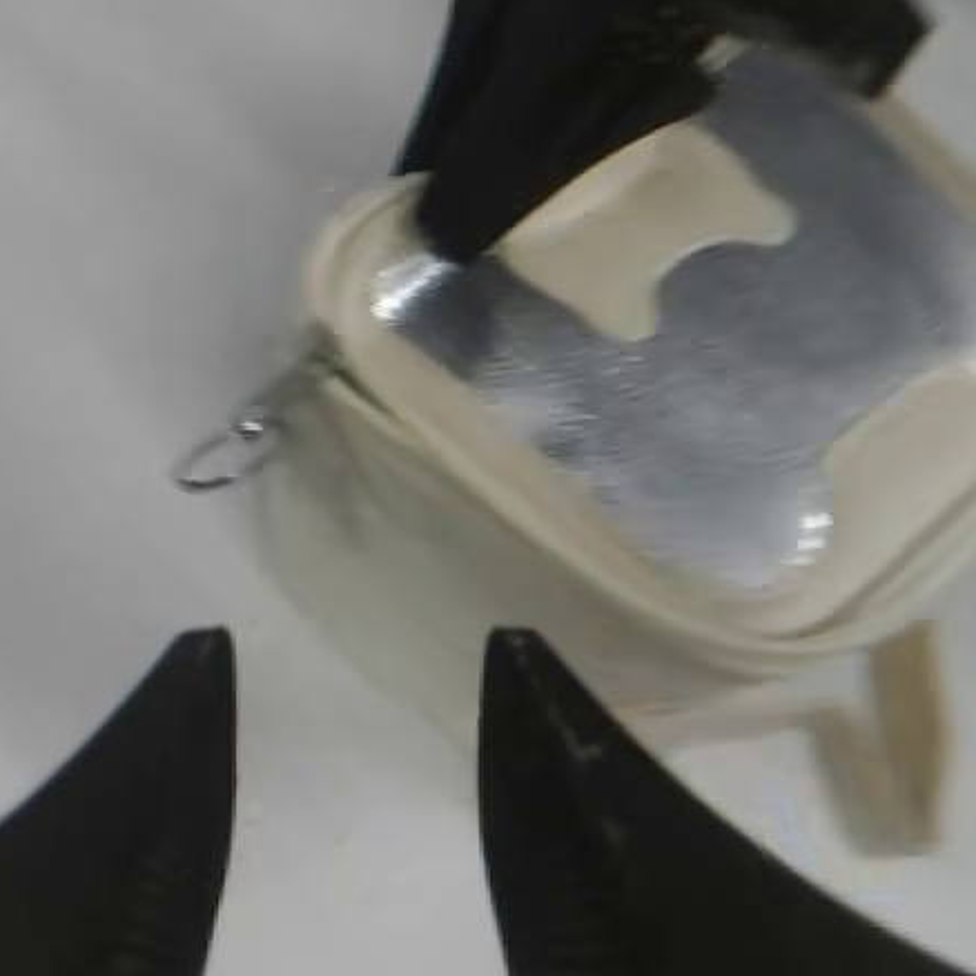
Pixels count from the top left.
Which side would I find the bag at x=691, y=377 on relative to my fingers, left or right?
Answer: Looks like right.
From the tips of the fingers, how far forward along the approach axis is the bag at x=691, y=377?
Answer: Roughly 151 millimeters.
